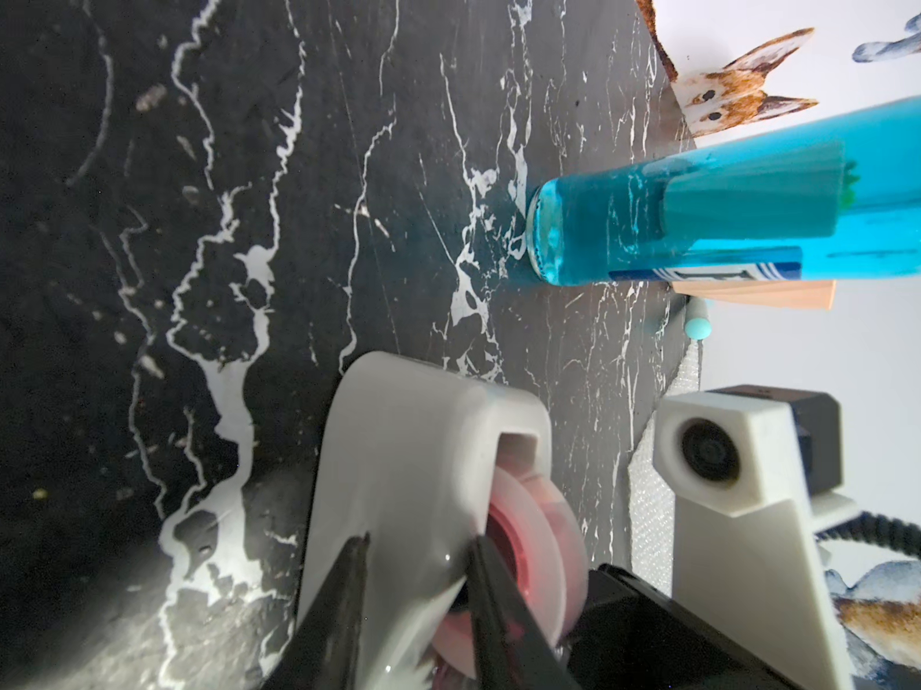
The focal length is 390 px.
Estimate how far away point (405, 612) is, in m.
0.084
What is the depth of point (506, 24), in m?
0.174
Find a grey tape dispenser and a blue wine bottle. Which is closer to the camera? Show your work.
Grey tape dispenser: at (418, 443), depth: about 9.0 cm
Blue wine bottle: at (748, 203), depth: about 13.7 cm
Compare the depths: 9.0 < 13.7
Closer to the camera: grey tape dispenser
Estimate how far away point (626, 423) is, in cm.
34.2
